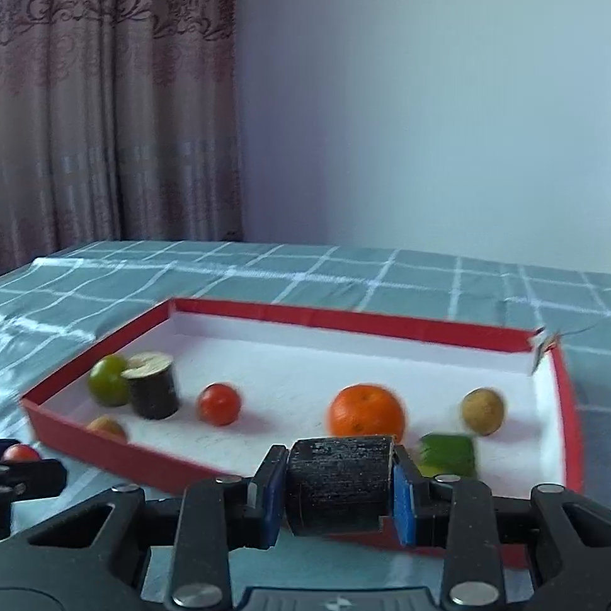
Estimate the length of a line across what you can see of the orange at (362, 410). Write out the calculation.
Physical size ≈ 4.4 cm
Edge pixels: (328, 408), (405, 414)
Size in the image = √((405 − 328)² + (414 − 408)²) = 77 px
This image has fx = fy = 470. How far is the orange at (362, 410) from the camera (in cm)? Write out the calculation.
Distance from the camera = focal length × physical size / size in the image = 470 × 4.4 / 77 = 26.9 cm
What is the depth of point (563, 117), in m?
0.892
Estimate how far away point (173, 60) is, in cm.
110.4
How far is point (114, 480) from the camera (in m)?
0.241
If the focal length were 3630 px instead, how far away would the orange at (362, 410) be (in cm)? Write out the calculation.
Distance from the camera = focal length × physical size / size in the image = 3630 × 4.4 / 77 = 207.4 cm
